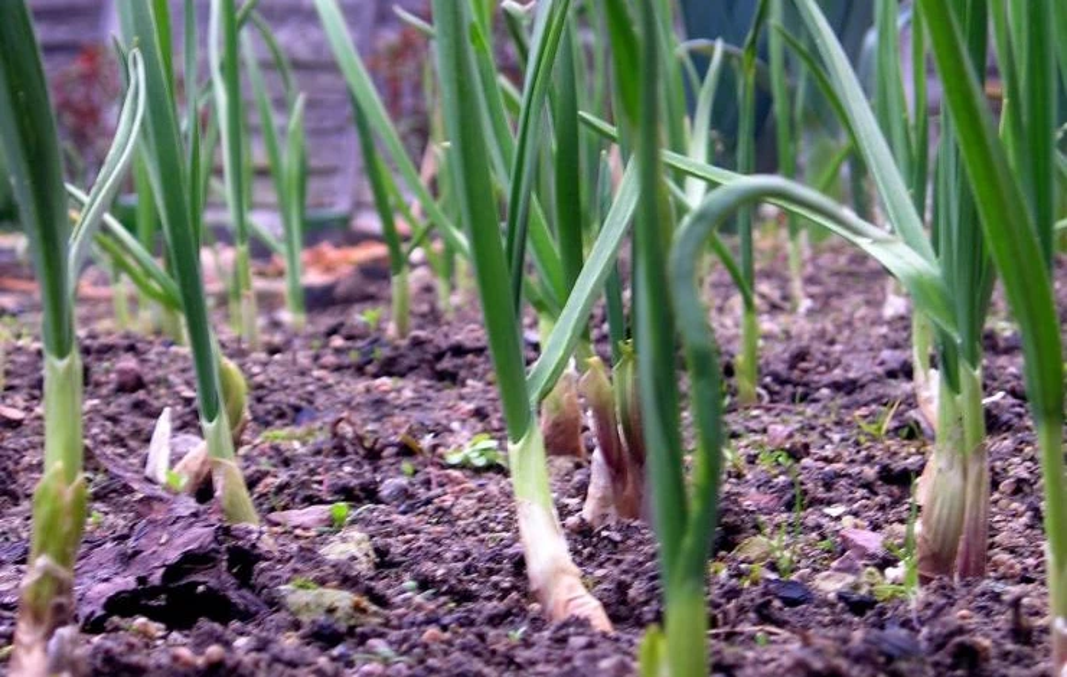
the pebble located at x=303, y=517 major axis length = 3 centimeters
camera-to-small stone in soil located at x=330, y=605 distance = 61 centimeters
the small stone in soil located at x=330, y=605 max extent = 4 centimeters
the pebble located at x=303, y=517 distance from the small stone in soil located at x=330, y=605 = 13 centimeters
